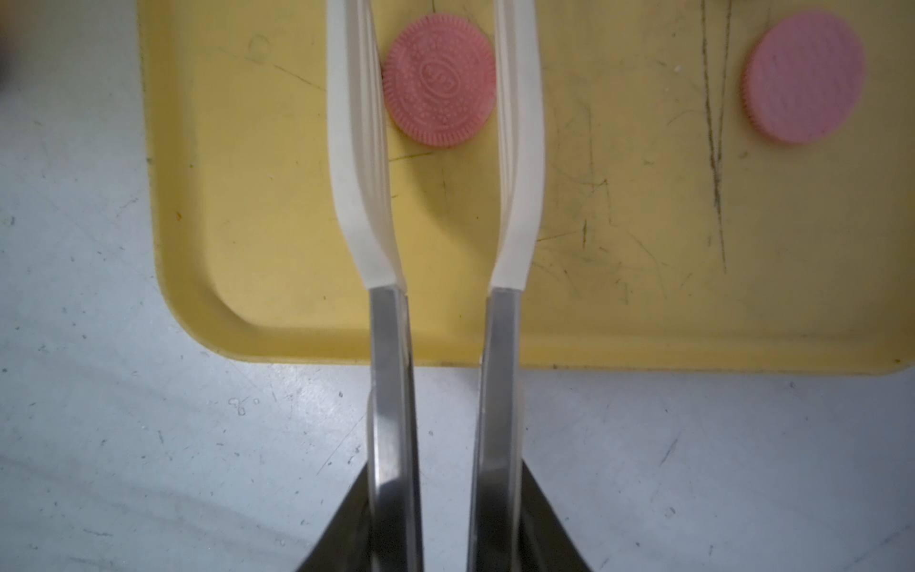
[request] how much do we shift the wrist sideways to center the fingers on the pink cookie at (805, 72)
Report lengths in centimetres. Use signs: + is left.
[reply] -13.5
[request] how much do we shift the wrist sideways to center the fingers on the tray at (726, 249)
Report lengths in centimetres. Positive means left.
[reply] -11.4
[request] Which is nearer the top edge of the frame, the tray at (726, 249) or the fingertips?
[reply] the tray at (726, 249)
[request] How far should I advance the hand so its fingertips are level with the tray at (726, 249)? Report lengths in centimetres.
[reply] 6.2
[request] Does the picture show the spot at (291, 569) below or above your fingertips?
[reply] below
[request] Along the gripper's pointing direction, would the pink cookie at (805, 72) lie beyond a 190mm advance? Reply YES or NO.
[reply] NO
